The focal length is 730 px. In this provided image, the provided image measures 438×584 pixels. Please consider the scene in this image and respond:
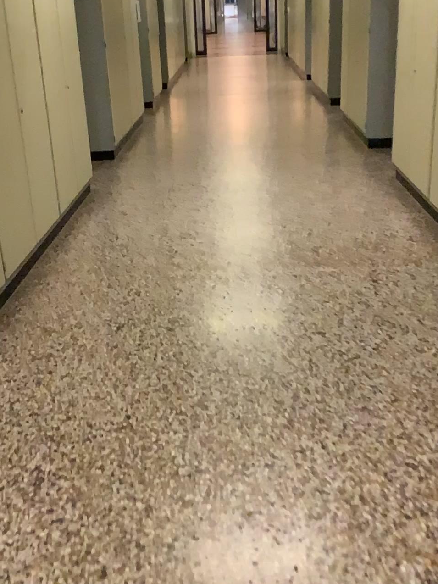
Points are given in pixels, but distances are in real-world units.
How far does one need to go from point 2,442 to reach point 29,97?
235 centimetres

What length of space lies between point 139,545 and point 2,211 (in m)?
2.19

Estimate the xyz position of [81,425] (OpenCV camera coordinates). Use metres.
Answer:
(-0.53, 0.51, 2.80)

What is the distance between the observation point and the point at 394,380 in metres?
3.03

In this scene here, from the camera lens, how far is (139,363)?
10.7 feet

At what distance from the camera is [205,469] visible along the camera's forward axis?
2520 millimetres

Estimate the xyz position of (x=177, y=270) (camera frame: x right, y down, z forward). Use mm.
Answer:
(-245, -130, 4308)

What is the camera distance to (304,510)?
2301 mm

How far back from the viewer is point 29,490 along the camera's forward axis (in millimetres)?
2443

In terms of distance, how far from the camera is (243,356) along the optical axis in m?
3.28

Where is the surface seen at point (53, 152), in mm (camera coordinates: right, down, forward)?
(-1115, -937, 4866)

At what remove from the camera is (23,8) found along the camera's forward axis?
4.15 m

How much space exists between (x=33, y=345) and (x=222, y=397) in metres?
1.04

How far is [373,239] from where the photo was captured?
15.4 ft

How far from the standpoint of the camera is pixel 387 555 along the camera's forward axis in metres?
2.11
